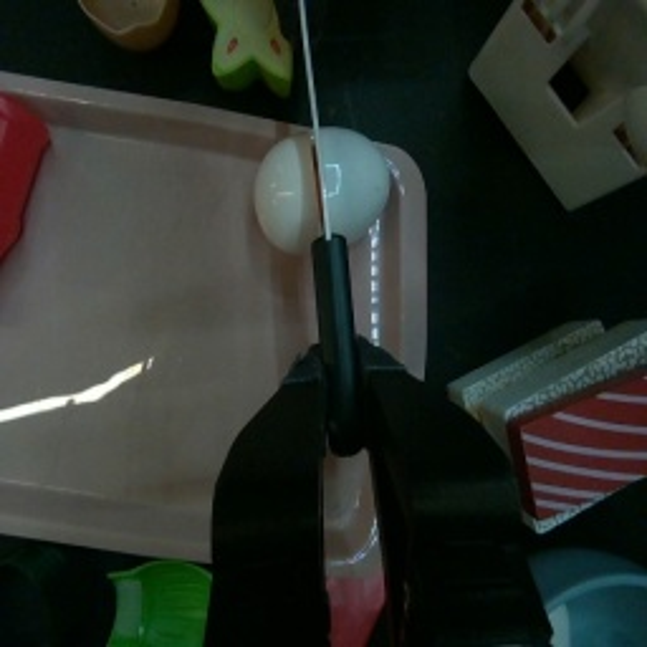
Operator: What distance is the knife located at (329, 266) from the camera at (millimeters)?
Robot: The camera is 125 mm from the knife located at (329, 266).
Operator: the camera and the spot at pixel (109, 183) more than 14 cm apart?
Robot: yes
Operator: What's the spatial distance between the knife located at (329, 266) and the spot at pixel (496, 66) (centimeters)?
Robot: Roughly 11.7 cm.
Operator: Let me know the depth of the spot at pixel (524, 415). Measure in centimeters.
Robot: 13.5 cm.
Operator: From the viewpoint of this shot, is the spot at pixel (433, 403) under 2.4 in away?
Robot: no
